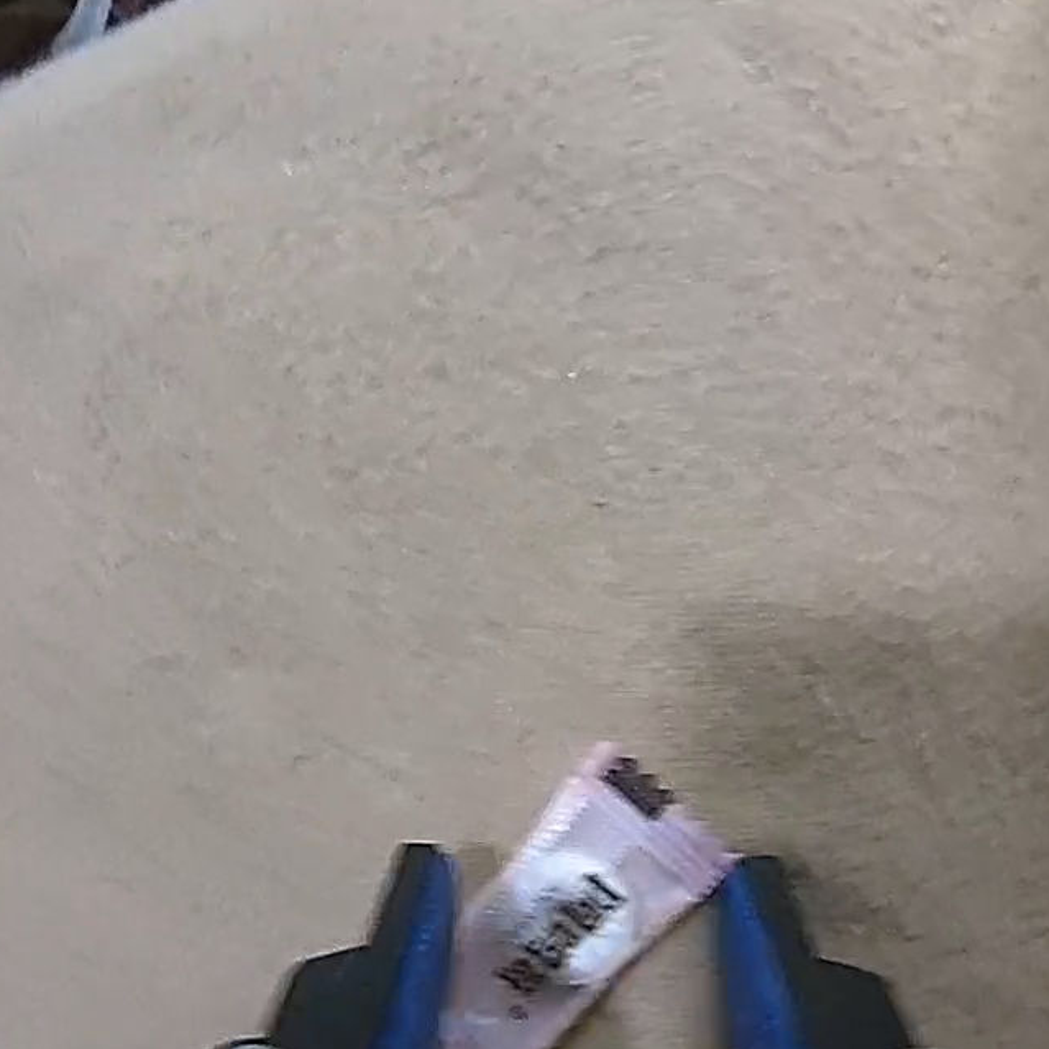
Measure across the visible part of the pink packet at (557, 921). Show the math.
Real size ≈ 2.0 cm
Edges: (504, 869), (614, 978)
Apparent size = √((614 - 504)² + (978 - 869)²) = 155 px
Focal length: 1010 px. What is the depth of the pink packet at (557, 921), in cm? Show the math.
Depth = focal length × real size / apparent size = 1010 × 2.0 / 155 = 13.0 cm
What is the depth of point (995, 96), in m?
0.11
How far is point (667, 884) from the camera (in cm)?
12.6
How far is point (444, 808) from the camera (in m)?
0.14
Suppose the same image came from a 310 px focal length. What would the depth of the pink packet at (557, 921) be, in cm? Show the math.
Depth = focal length × real size / apparent size = 310 × 2.0 / 155 = 4.0 cm
